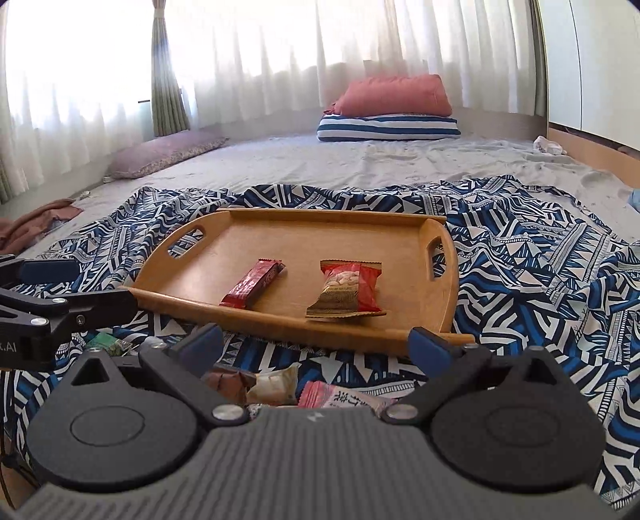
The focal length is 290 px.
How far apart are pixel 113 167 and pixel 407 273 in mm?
1592

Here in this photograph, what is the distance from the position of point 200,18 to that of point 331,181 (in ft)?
5.406

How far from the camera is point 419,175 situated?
2.194ft

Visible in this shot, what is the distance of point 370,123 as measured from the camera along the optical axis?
3.860ft

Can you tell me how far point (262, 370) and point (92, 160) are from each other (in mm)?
1564

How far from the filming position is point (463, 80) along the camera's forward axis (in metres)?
1.256

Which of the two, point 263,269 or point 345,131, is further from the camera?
point 345,131

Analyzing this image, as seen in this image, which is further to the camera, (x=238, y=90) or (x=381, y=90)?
(x=238, y=90)

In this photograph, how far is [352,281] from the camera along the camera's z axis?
0.248 m

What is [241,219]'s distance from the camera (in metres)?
0.487

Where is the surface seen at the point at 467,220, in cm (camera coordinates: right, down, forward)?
(23.2, -5.4, 41.7)

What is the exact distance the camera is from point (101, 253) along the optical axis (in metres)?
0.452

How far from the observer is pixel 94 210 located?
778 millimetres

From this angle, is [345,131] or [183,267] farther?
[345,131]

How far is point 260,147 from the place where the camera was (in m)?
1.302

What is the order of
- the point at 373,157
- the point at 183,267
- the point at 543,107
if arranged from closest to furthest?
the point at 183,267 → the point at 373,157 → the point at 543,107

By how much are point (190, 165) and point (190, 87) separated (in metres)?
0.835

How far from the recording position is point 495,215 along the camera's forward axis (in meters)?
0.400

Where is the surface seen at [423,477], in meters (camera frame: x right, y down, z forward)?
(0.018, 0.037, 0.037)

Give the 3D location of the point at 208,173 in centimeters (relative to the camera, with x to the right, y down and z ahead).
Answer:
(-35.9, -27.3, 93.0)

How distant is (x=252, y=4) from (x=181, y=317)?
1829 mm

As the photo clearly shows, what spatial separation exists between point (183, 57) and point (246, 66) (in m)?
0.474

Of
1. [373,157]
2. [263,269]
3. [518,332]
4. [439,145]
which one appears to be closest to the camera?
[518,332]
